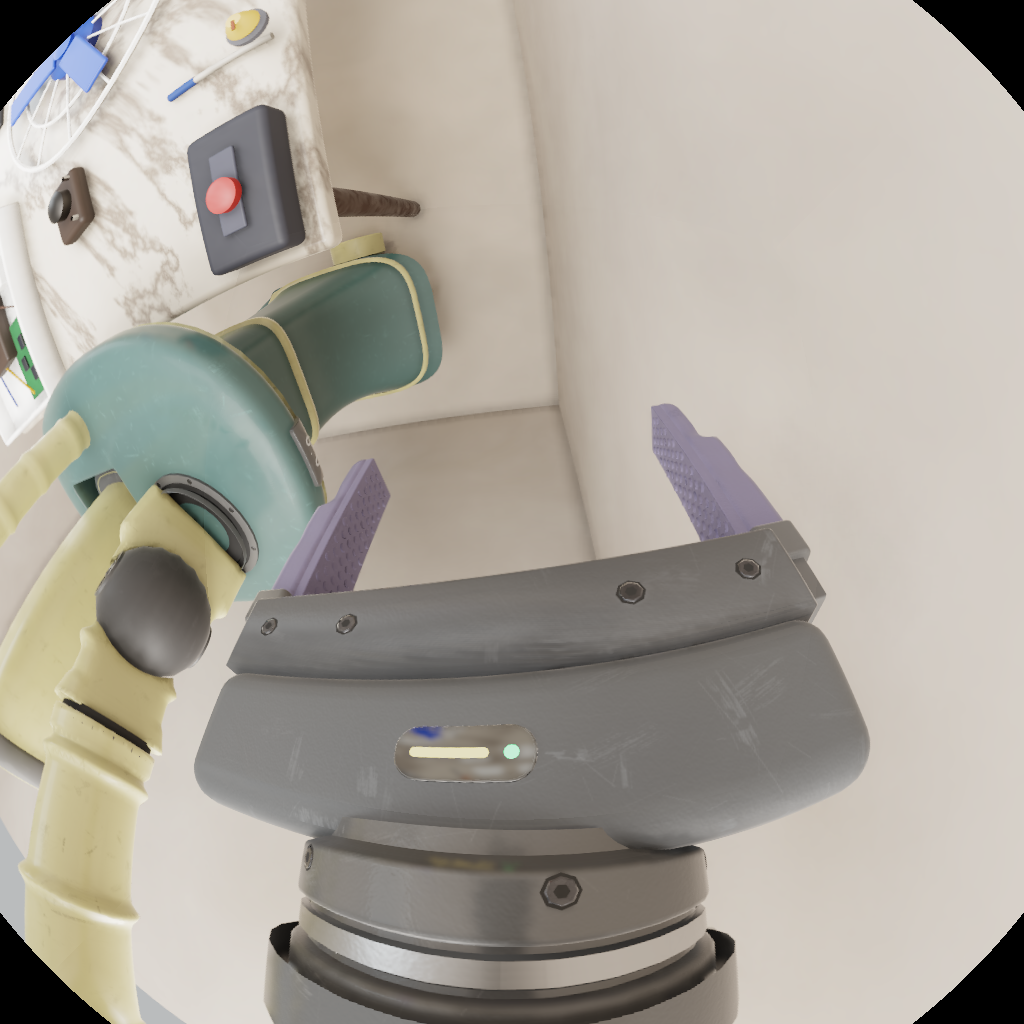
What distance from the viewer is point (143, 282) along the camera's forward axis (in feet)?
0.889

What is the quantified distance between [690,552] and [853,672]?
0.103m

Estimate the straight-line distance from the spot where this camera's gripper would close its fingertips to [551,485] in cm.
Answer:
79.0

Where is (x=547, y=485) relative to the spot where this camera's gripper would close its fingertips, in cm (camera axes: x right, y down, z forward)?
(8.5, -4.0, 78.5)

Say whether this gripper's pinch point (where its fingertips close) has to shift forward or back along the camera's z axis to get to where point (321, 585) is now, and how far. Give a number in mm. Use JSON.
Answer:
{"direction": "back", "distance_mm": 46}

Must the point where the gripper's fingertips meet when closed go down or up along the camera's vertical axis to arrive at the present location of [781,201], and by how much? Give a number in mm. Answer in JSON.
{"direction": "up", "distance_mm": 92}

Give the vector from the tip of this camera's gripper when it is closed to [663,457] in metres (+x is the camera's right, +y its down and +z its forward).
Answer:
(0.055, 0.004, -0.017)

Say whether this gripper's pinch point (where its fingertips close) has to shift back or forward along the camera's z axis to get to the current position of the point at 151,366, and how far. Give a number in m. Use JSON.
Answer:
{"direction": "forward", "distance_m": 0.049}

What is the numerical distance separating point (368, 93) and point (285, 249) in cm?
91.4

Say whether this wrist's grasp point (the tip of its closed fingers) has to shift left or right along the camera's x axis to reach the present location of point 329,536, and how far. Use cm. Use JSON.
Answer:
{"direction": "left", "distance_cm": 5.7}

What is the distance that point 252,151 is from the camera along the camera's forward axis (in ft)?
0.598

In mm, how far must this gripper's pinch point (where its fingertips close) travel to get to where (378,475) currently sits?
55

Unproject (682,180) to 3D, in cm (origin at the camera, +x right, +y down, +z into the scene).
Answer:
(9.8, -19.0, 15.2)

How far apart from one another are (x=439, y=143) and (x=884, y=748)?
4.103ft

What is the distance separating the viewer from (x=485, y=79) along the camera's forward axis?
1.837 feet

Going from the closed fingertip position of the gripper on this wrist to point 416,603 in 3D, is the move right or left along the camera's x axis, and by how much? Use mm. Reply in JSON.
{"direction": "left", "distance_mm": 17}

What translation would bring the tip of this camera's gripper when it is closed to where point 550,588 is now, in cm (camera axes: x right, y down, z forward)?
(0.6, 3.6, -8.7)

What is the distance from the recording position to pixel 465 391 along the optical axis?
1.208 meters

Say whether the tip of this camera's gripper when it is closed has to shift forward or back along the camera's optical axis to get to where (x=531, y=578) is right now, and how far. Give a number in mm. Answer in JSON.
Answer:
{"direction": "back", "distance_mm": 85}

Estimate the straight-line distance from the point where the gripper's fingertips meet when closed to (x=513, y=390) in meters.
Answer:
1.119
